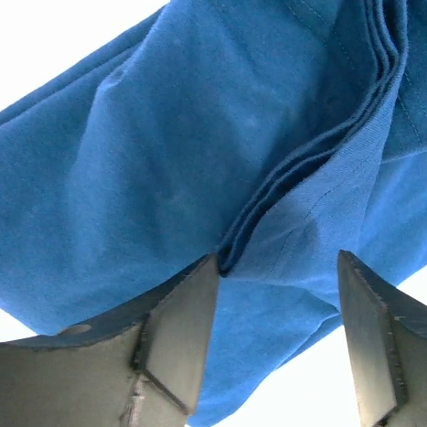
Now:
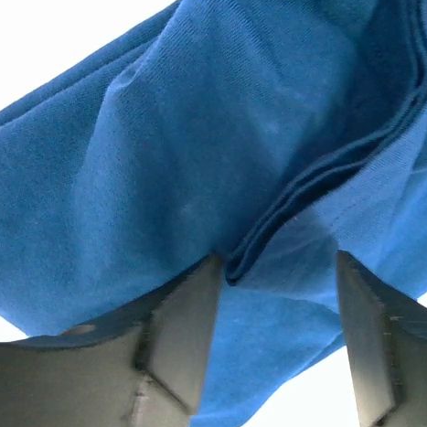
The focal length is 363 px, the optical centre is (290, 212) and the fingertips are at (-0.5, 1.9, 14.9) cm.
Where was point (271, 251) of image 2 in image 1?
[256, 240]
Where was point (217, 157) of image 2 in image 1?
[201, 151]
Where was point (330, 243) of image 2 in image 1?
[311, 230]
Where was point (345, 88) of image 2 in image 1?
[316, 85]
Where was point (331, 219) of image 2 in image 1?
[309, 207]
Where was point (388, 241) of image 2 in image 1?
[367, 229]
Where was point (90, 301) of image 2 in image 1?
[86, 287]
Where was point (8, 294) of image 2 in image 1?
[7, 284]
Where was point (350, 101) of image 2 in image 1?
[322, 96]
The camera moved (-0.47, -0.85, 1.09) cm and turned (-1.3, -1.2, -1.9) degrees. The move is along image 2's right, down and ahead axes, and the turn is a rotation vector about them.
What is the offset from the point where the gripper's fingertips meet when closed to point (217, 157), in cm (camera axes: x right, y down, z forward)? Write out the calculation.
Same point in image 1: (201, 151)
Lens distortion: small
Corrected for the turn = (201, 151) rotated by (1.3, 1.2, 1.9) degrees = (211, 140)
Shift in y = 140 - 157 = -17 px
Pixels from centre = 140 - 212 = -72 px
Depth = (focal length * move down - pixels from centre * move ahead) / shift = (363 * (-0.85) - (-72) * 1.09) / (-17) = (-308.55 - (-78.48)) / (-17) = -230.07 / (-17) = 13.5 cm
Right of the camera = (x - centre x) * depth / focal length = (217 - 290) * 13.5 / 363 = -2.7 cm
Down from the camera = (y - centre y) * depth / focal length = (157 - 212) * 13.5 / 363 = -2.0 cm
From the fingertips = (right, down, depth) - fingertips = (-2.7, -2.0, 13.5) - (-0.5, 1.9, 14.9) = (-2.2, -3.9, -1.4) cm
Is that point where the fingertips would close? no
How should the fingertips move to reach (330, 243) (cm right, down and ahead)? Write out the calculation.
Same point in image 1: (311, 230)
Lens distortion: small
Corrected for the turn = (311, 230) rotated by (1.3, 1.2, 1.9) degrees = (318, 223)
Shift in y = 223 - 243 = -20 px
Pixels from centre = 223 - 212 = 11 px
Depth = (focal length * move down - pixels from centre * move ahead) / shift = (363 * (-0.85) - 11 * 1.09) / (-20) = (-308.55 - 11.99) / (-20) = -320.54 / (-20) = 16.0 cm
Right of the camera = (x - centre x) * depth / focal length = (330 - 290) * 16.0 / 363 = 1.8 cm
Down from the camera = (y - centre y) * depth / focal length = (243 - 212) * 16.0 / 363 = 1.4 cm
From the fingertips = (right, down, depth) - fingertips = (1.8, 1.4, 16.0) - (-0.5, 1.9, 14.9) = (2.3, -0.5, 1.1) cm
Is that point where the fingertips would close? maybe
